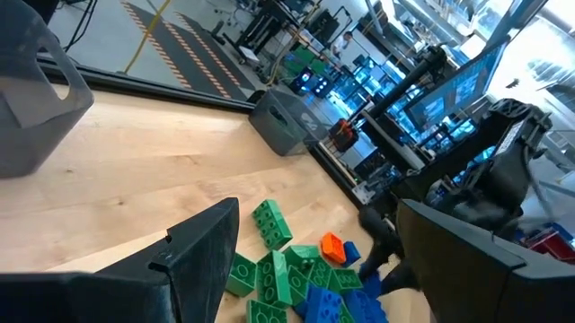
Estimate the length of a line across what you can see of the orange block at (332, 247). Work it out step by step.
Actual size ≈ 5.2 cm
Endpoints: (322, 237), (345, 260)
Size in pixels = √((345 - 322)² + (260 - 237)²) = 33 px
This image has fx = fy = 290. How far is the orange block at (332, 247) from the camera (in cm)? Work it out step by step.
Depth = focal length × actual size / size in pixels = 290 × 5.2 / 33 = 45.7 cm
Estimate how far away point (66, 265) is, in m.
0.211
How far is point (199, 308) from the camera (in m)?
0.073
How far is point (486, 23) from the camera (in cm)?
404.6
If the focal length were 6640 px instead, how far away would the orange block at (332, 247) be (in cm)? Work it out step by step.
Depth = focal length × actual size / size in pixels = 6640 × 5.2 / 33 = 1046.3 cm
